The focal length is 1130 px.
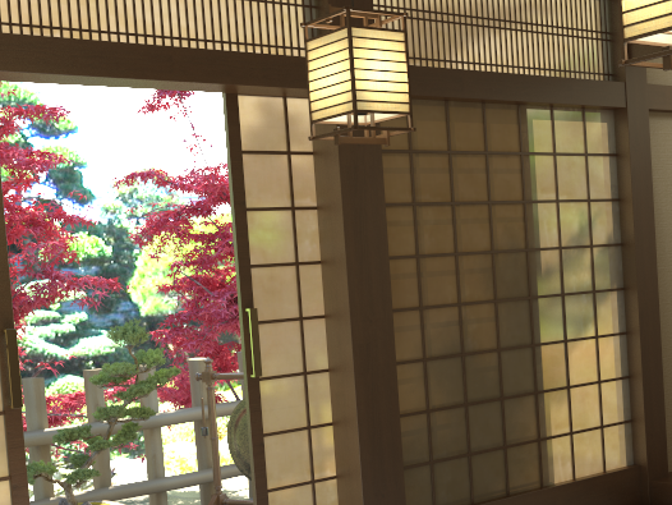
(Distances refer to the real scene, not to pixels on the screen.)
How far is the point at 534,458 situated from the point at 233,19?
271 cm

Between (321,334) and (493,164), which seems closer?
(321,334)

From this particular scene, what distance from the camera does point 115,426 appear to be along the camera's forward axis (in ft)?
23.8

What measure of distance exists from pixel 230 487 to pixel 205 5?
5.07 metres

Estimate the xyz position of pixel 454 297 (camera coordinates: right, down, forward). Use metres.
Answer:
(0.58, 0.22, 5.59)

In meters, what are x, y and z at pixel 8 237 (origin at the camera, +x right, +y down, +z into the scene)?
(-2.24, -0.10, 7.80)

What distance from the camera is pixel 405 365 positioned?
17.6 feet

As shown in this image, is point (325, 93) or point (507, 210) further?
point (507, 210)

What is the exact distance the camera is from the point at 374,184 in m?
5.20

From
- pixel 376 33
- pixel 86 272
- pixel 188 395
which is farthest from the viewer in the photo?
pixel 86 272

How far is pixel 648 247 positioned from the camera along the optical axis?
6391 mm

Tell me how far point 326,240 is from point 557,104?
5.36ft

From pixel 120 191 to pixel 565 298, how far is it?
6222 millimetres

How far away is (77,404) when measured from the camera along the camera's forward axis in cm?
806

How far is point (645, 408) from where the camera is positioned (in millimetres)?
6304

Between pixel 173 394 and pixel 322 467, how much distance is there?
393 cm

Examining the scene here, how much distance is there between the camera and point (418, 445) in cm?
539

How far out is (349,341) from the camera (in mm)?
5078

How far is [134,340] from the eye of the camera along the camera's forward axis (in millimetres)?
6511

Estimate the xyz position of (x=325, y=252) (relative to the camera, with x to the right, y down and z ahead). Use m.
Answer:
(-0.05, 0.00, 5.19)

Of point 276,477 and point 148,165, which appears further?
point 148,165

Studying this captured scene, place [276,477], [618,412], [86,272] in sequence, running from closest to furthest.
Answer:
[276,477] < [618,412] < [86,272]

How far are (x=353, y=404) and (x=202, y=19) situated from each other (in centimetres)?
178
